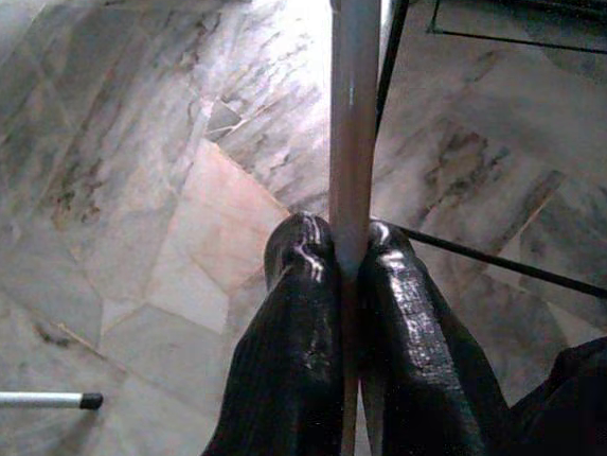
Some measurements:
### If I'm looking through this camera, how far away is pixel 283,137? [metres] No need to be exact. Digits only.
0.97

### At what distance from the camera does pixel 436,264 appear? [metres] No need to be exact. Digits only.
0.81

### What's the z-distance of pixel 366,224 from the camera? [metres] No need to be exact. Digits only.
0.08

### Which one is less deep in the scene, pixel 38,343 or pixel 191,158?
pixel 38,343

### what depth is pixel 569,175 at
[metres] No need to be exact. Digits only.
0.89

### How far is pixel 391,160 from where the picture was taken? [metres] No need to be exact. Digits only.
0.93

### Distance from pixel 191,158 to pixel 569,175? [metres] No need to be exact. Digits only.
0.81

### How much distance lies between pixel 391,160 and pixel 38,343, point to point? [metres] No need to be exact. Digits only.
0.77

